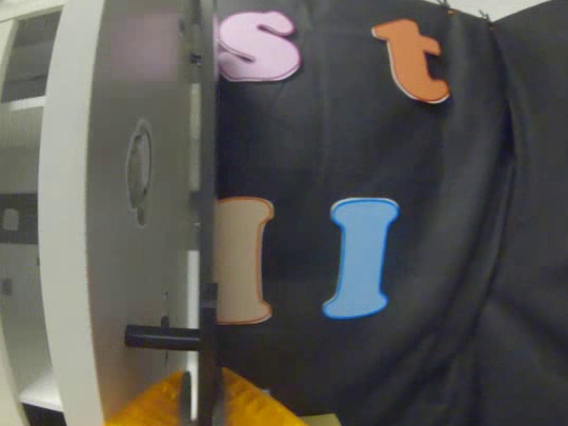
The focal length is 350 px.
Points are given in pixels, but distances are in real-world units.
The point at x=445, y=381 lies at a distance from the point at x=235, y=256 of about 718 mm.
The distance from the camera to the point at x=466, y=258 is 743 mm.
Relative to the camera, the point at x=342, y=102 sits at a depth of 710 mm.
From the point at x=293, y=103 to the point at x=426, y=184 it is 361 mm.
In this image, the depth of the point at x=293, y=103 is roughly 697 mm.
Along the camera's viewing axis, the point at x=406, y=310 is 746 mm out.
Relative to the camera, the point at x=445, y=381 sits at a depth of 767 mm.
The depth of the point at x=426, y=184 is 740 mm.
